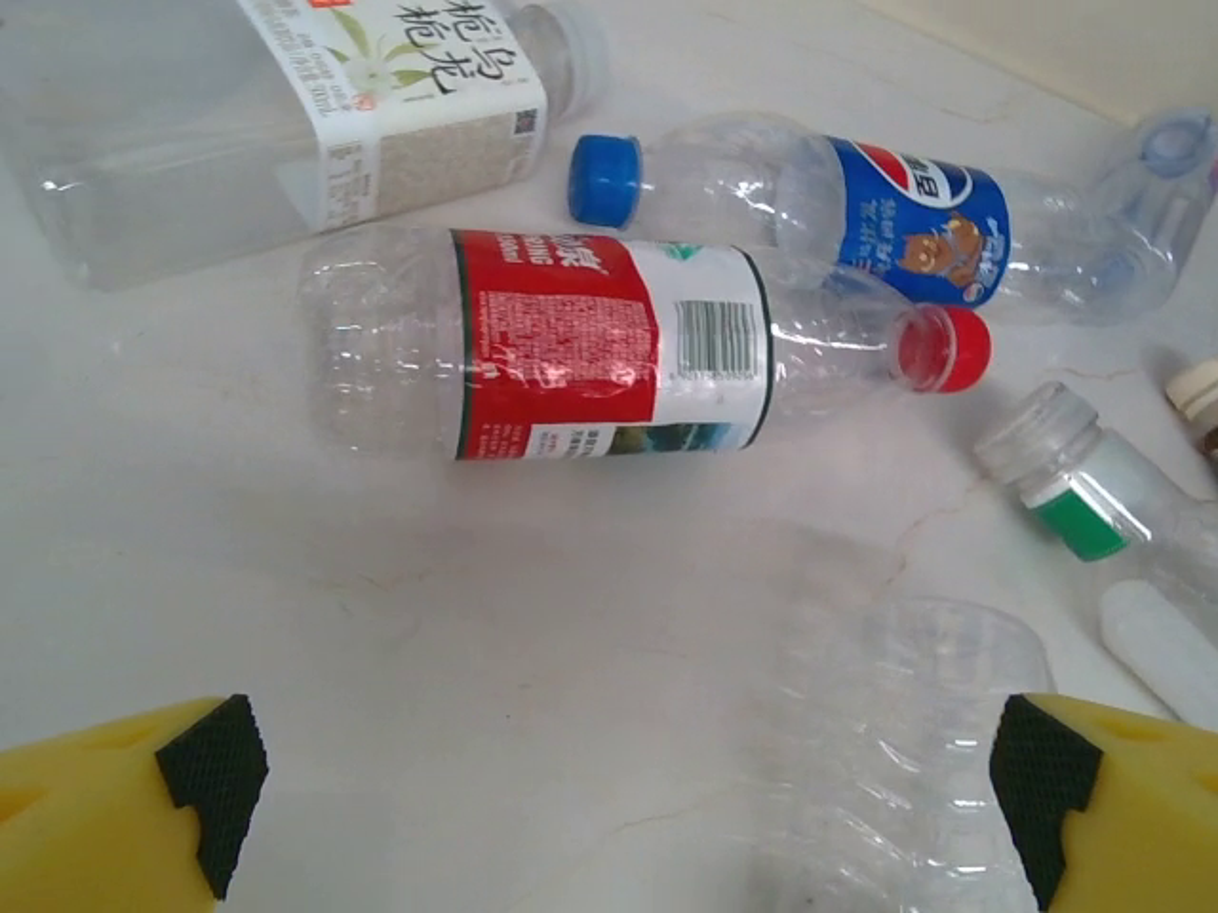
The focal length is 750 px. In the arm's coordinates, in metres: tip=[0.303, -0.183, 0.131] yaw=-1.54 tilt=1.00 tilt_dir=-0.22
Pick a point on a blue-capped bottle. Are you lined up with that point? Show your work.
Blue-capped bottle: pixel (948, 233)
Going straight down, the gripper lands at: (461, 799)
Gap right in the image: about 0.156 m
Gap up in the image: about 0.192 m
Image right, in the arm's axes = (cos(yaw), sin(yaw)) = (cos(-1.54), sin(-1.54)) = (0.031, -1.000)
Image up, in the arm's axes = (-sin(yaw), cos(yaw)) = (1.000, 0.031)
Move = gap right * image right + gap up * image up = 0.156 * (0.031, -1.000) + 0.192 * (1.000, 0.031) = (0.197, -0.150) m
Goal = tip + move = (0.303, -0.183) + (0.197, -0.150) = (0.500, -0.333) m
Distance to move = sqrt(0.197^2 + (-0.150)^2) = 0.248 m
Lined up (within 0.02 m)? 0.248 >= 0.02, so no
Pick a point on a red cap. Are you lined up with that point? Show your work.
Red cap: pixel (944, 347)
Going straight down, the gripper lands at: (461, 799)
Gap right in the image: about 0.147 m
Gap up in the image: about 0.143 m
Image right, in the arm's axes = (cos(yaw), sin(yaw)) = (cos(-1.54), sin(-1.54)) = (0.031, -1.000)
Image up, in the arm's axes = (-sin(yaw), cos(yaw)) = (1.000, 0.031)
Move = gap right * image right + gap up * image up = 0.147 * (0.031, -1.000) + 0.143 * (1.000, 0.031) = (0.148, -0.143) m
Goal = tip + move = (0.303, -0.183) + (0.148, -0.143) = (0.451, -0.326) m
Distance to move = sqrt(0.148^2 + (-0.143)^2) = 0.206 m
Lined up (within 0.02 m)? 0.206 >= 0.02, so no
